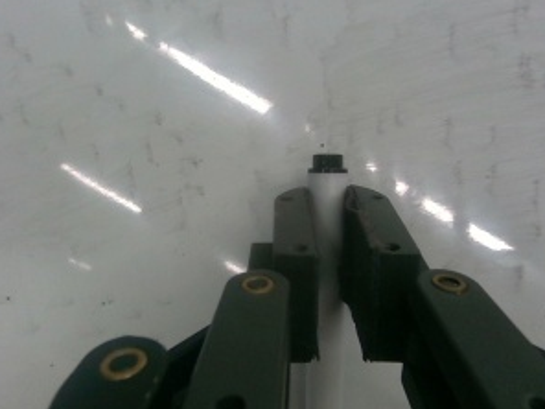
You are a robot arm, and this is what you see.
estimated depth of the point at (339, 349)	9.5cm
the point at (196, 144) camera depth	11.5cm
the point at (245, 109) depth	11.3cm
sensor-to-point at (301, 54) distance	11.1cm
the point at (256, 131) observed depth	11.3cm
distance between the point at (509, 67) and the point at (339, 349)	8.9cm
